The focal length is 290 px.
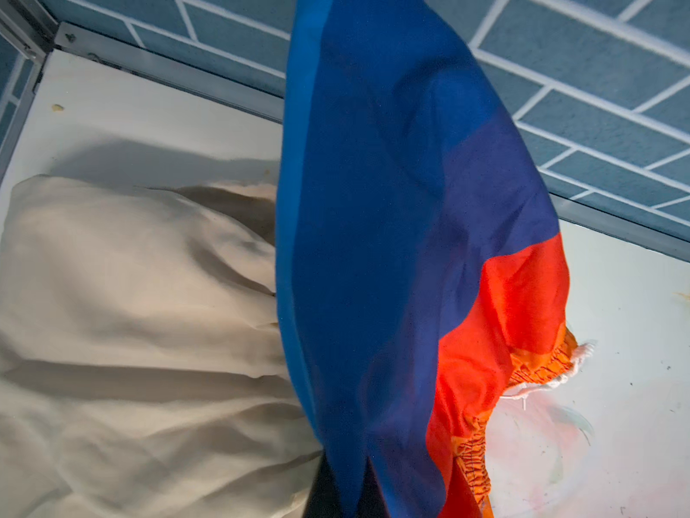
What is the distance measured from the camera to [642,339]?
30.0cm

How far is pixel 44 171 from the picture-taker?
0.809ft

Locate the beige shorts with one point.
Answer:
[127,314]

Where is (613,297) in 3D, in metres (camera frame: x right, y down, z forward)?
(0.280, 0.038, 0.302)

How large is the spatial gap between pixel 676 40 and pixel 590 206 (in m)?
0.183

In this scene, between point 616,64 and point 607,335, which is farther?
point 607,335

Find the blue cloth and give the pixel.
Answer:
(409, 224)

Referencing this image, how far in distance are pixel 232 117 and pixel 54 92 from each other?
14.7 cm

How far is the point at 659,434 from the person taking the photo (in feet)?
0.943

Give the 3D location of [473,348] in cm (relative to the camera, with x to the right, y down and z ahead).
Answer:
(9.3, 6.1, 20.6)

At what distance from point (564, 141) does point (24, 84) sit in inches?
17.90

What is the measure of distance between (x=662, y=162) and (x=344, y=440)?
30.6cm

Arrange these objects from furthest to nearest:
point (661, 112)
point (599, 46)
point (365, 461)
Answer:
1. point (661, 112)
2. point (599, 46)
3. point (365, 461)

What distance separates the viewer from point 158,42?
26.7 centimetres

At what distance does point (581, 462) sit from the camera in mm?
271

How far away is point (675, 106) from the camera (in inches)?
7.33

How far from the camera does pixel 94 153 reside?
25.4 cm

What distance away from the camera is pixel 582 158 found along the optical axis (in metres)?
0.246

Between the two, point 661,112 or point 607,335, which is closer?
point 661,112
